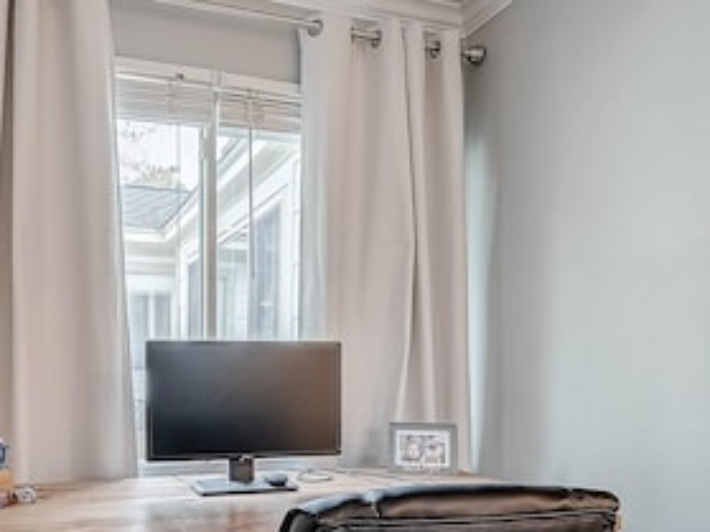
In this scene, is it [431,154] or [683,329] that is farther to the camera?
[431,154]

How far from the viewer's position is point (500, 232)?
8.73 ft

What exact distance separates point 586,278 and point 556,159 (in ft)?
1.49

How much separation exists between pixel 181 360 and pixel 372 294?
882 mm

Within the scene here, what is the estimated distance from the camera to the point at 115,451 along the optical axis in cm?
197

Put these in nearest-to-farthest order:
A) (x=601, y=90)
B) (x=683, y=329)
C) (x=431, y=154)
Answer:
(x=683, y=329), (x=601, y=90), (x=431, y=154)

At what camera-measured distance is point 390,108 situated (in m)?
2.59

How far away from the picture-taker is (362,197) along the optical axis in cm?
258

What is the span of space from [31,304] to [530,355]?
175 centimetres

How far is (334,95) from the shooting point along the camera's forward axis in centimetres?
251

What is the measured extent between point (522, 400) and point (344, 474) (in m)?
0.74

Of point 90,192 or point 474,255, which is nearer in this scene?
point 90,192

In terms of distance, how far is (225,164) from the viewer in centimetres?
258

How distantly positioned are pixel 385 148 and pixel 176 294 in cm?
97

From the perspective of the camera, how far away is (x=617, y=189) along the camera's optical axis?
7.08 ft

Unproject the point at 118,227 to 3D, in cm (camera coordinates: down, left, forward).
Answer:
(-12, 80, 209)

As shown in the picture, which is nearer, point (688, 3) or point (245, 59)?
point (688, 3)

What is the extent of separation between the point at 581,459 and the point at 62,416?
170cm

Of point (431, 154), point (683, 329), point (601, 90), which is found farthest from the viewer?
point (431, 154)

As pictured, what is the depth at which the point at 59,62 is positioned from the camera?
2142mm

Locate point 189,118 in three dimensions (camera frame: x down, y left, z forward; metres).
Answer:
(-0.54, 0.64, 2.46)

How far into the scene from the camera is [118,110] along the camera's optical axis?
236cm

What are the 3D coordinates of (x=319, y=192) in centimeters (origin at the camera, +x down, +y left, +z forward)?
(-26, 15, 246)
